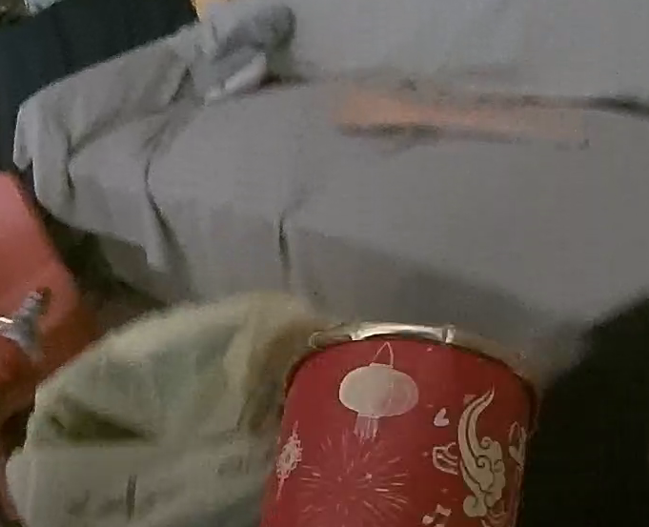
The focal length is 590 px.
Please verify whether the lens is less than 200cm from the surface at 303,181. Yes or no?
Yes.
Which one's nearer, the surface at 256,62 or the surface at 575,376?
The surface at 575,376.
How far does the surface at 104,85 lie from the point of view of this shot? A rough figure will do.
166cm.
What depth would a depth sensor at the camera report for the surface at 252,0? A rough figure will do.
166cm.
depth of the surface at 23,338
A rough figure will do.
25cm.
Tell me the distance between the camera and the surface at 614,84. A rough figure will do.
94cm.
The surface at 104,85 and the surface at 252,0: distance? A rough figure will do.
50cm.
